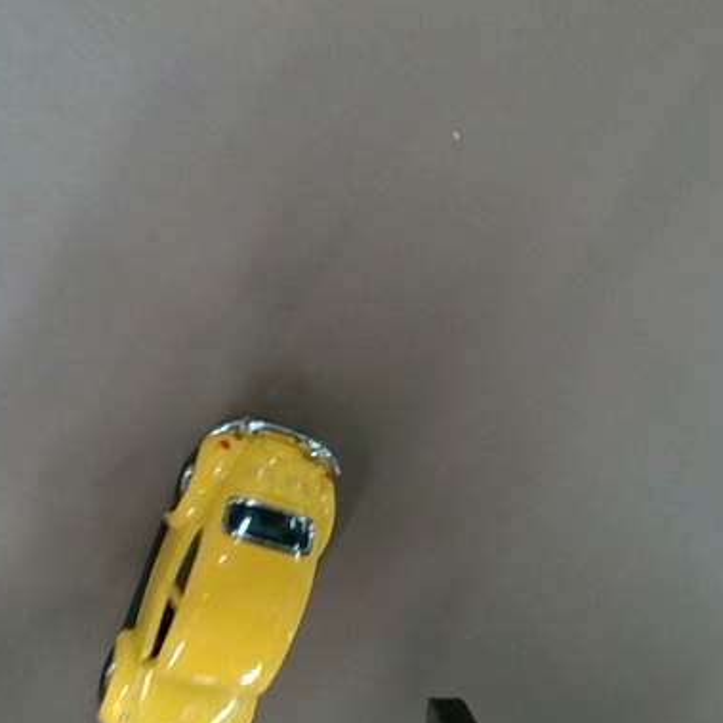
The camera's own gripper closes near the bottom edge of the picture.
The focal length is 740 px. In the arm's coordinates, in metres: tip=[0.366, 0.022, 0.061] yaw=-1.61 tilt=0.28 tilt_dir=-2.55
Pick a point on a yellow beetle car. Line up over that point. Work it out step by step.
Yellow beetle car: pixel (220, 601)
Where the gripper would land: (195, 621)
Offset right in the image ≈ 0.007 m
Offset up in the image ≈ 0.005 m
Image right, in the arm's axes = (cos(yaw), sin(yaw)) = (cos(-1.61), sin(-1.61)) = (-0.039, -0.999)
Image up, in the arm's axes = (-sin(yaw), cos(yaw)) = (0.999, -0.039)
Move = offset right * image right + offset up * image up = 0.007 * (-0.039, -0.999) + 0.005 * (0.999, -0.039) = (0.005, -0.007) m
Target = tip + move = (0.366, 0.022) + (0.005, -0.007) = (0.371, 0.015) m
Distance to move = sqrt(0.005^2 + (-0.007)^2) = 0.009 m
Already lined up (within 0.02 m)? 0.009 < 0.02, so yes
